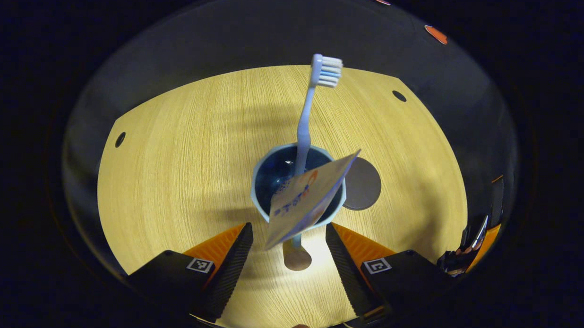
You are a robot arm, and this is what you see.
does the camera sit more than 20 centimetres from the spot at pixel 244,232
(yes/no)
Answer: no
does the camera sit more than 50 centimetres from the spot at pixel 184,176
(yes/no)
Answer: no
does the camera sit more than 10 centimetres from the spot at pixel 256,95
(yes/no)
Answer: yes
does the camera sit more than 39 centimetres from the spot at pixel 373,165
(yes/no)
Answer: no
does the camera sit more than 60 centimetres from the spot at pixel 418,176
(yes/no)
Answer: no
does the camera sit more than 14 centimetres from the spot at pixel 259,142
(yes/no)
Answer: yes
